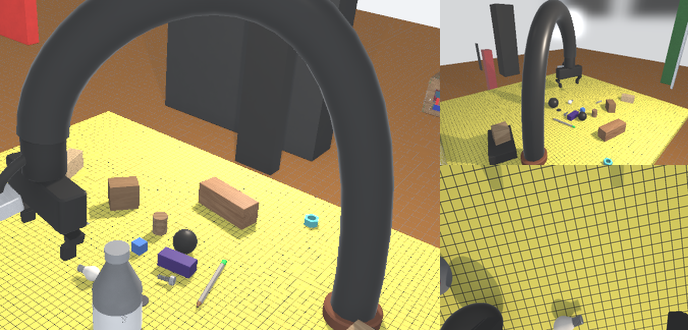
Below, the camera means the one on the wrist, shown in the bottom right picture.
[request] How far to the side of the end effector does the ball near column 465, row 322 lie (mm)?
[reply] Around 117 millimeters left.
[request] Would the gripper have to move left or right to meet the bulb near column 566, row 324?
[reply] Should be left.
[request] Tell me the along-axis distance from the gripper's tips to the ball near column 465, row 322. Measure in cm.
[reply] Looks like 4.3 centimeters.
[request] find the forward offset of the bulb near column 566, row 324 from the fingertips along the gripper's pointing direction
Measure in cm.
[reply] 6.9 centimeters forward.
